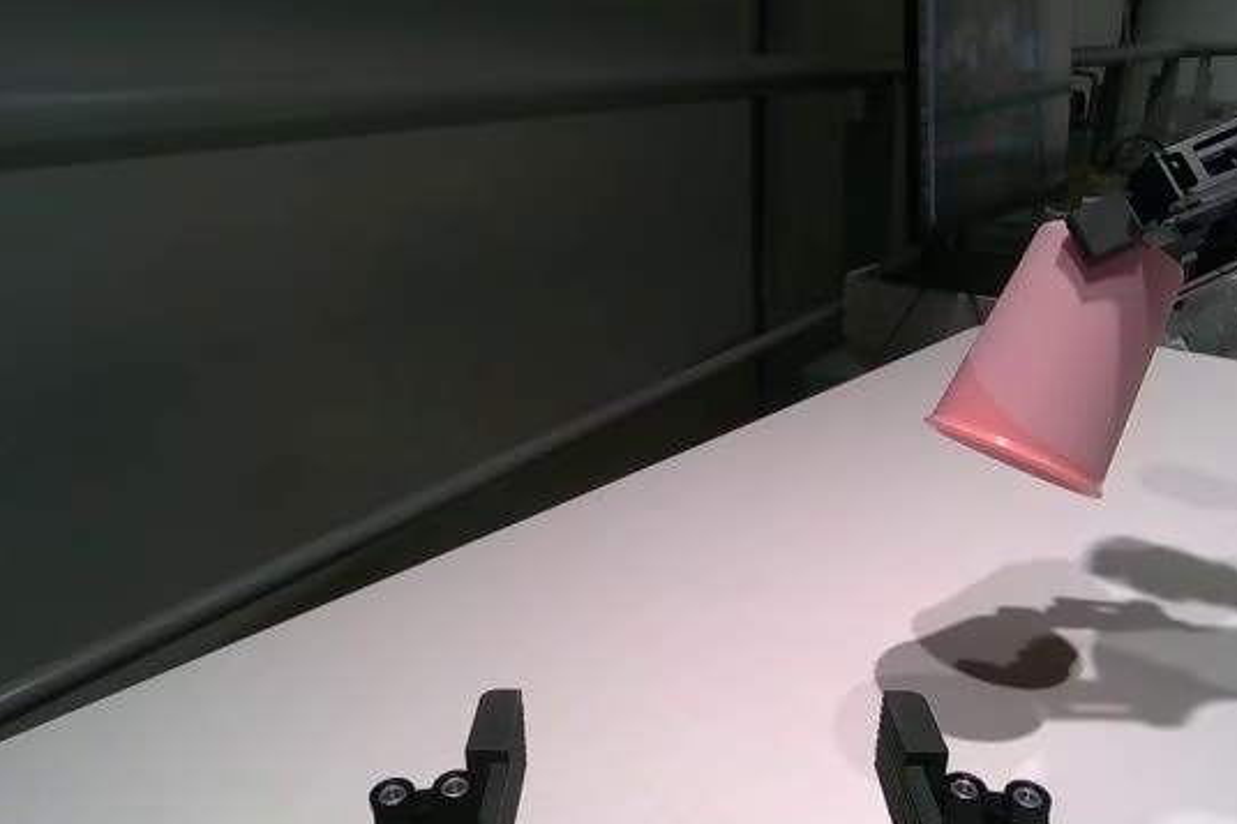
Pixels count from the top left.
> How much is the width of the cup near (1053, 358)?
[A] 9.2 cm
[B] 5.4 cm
B
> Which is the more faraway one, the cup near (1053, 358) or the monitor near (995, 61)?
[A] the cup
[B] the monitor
B
